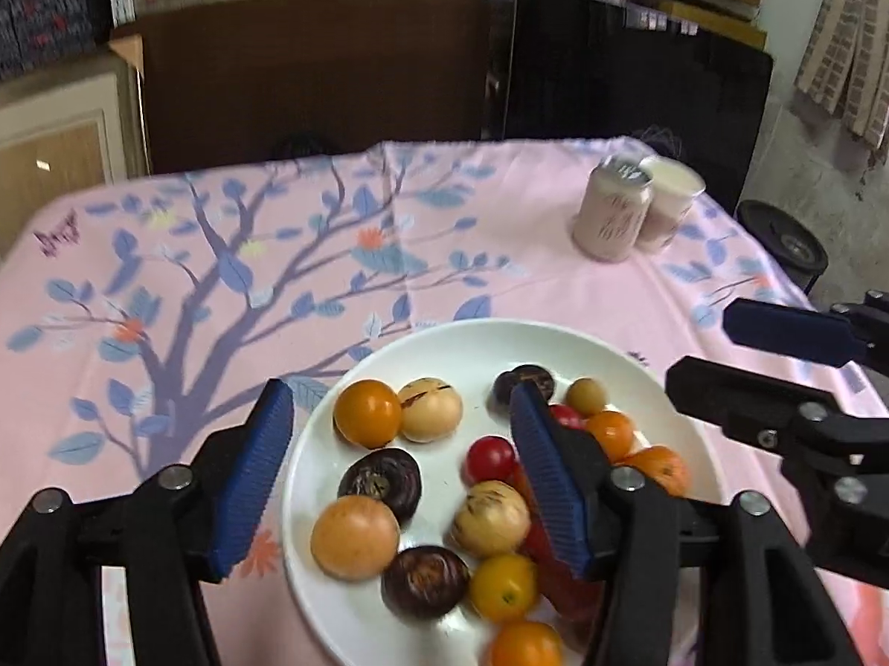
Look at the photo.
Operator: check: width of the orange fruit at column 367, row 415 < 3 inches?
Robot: yep
